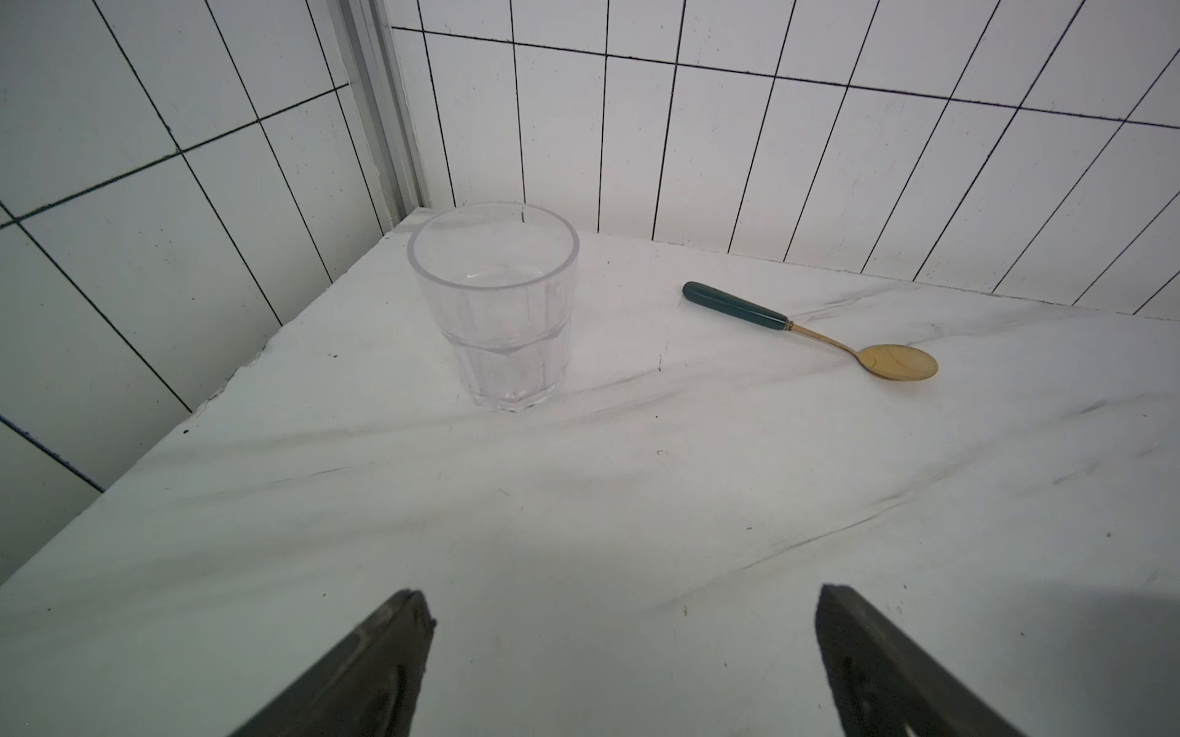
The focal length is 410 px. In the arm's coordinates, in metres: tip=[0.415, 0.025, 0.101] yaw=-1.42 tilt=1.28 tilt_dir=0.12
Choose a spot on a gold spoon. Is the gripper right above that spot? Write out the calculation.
Gold spoon: at (831, 338)
Going straight down, the gripper lands at: (588, 697)
Gap right in the image ≈ 0.180 m
Gap up in the image ≈ 0.214 m
Image right, in the arm's axes = (cos(yaw), sin(yaw)) = (cos(-1.42), sin(-1.42)) = (0.150, -0.989)
Image up, in the arm's axes = (-sin(yaw), cos(yaw)) = (0.989, 0.150)
Move = gap right · image right + gap up · image up = 0.180 · (0.150, -0.989) + 0.214 · (0.989, 0.150) = (0.239, -0.146) m
New position = tip + move = (0.415, 0.025) + (0.239, -0.146) = (0.654, -0.121) m
Length of the move = √(0.239² + (-0.146)²) = 0.280 m
Lined up (within 0.02 m)? 0.280 ≥ 0.02, so no
